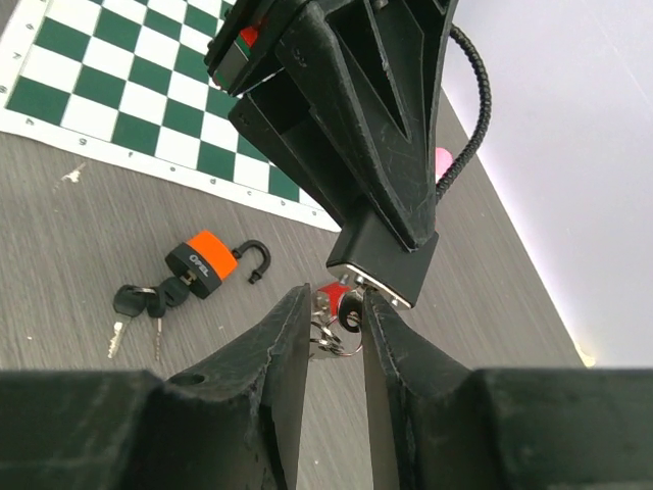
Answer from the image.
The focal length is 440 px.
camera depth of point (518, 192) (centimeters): 71.3
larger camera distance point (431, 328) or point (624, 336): point (624, 336)
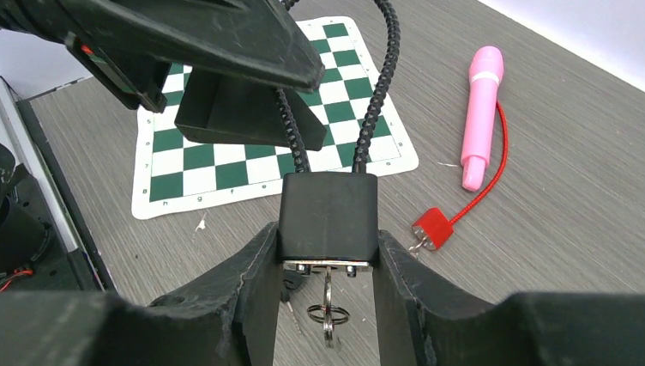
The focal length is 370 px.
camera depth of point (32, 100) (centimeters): 52.2
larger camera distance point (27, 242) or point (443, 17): point (443, 17)
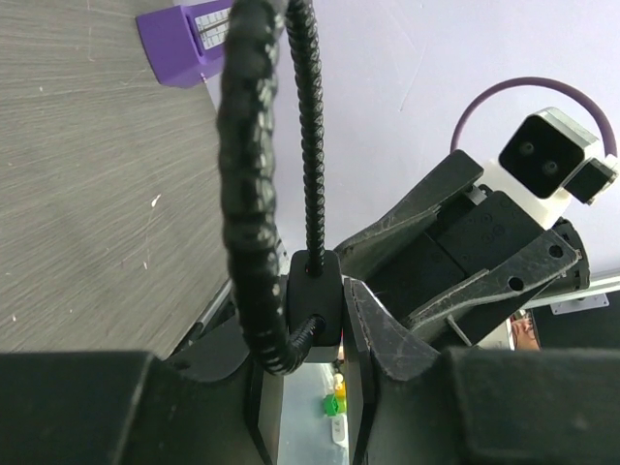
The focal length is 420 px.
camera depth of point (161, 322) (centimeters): 45.9
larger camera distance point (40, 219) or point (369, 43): point (369, 43)
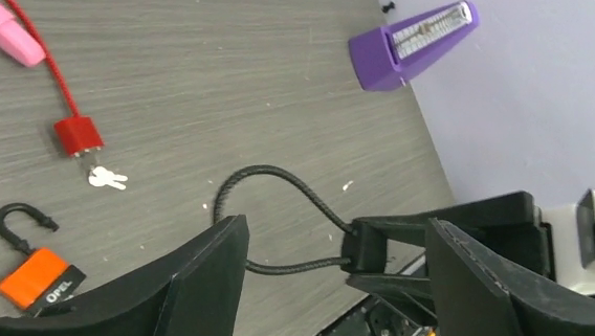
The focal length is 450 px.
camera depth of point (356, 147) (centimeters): 70.1
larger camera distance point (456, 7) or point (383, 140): point (383, 140)
